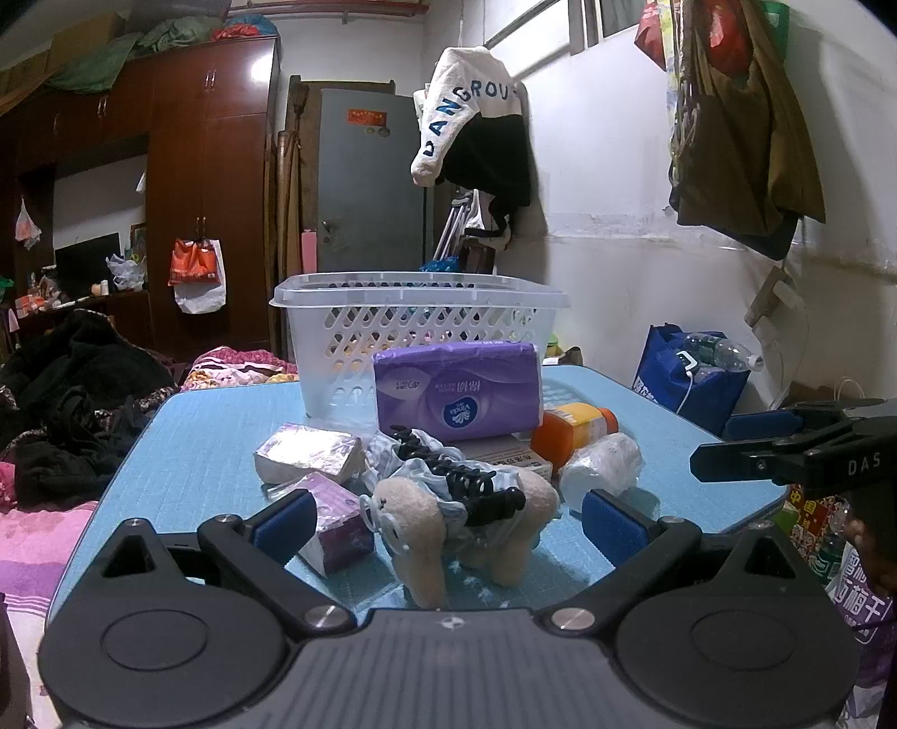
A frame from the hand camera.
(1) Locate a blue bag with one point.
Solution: [690, 371]
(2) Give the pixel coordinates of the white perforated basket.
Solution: [419, 326]
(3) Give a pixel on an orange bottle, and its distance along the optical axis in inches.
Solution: [570, 429], 12 inches
